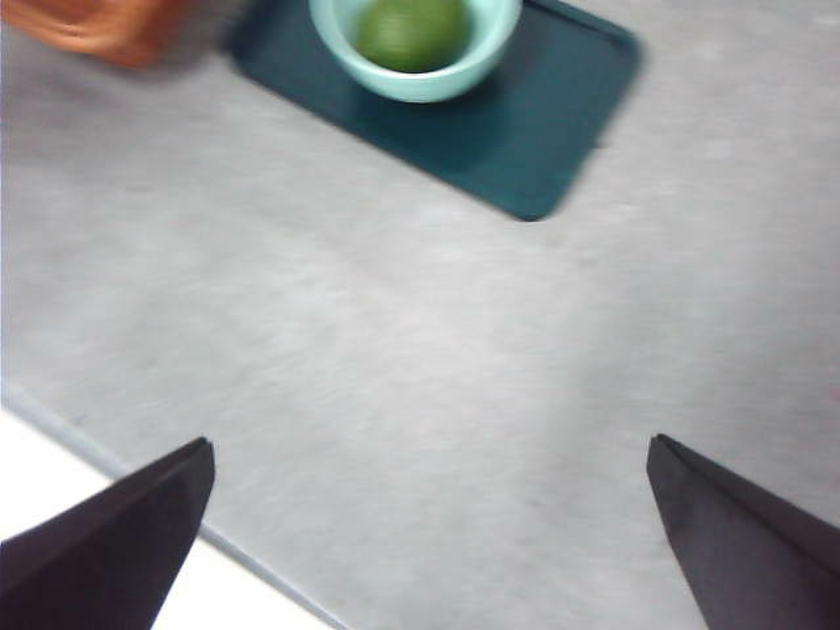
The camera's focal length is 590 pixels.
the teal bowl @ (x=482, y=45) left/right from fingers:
3.3 cm right
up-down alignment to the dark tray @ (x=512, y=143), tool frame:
3.5 cm up
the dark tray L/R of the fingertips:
right
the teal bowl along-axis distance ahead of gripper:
31.9 cm
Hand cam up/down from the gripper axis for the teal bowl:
up
